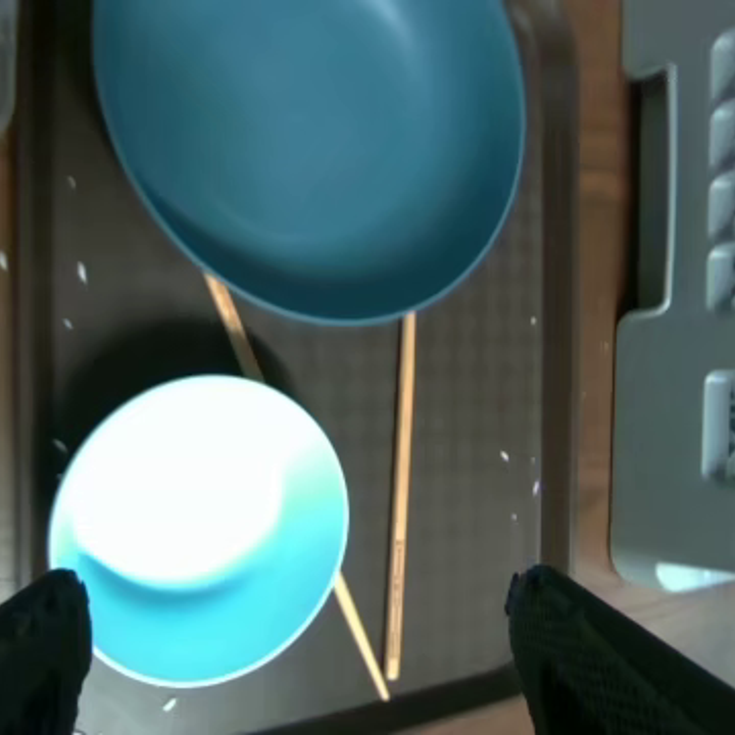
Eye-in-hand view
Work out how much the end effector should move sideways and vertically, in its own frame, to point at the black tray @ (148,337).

The sideways and vertical offset from the gripper's axis to the black tray @ (148,337) is 2.5 in to the left and 1.7 in down.

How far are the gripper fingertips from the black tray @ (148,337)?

Straight-line range from the fingertips to the black tray @ (148,337): 8.2 in.

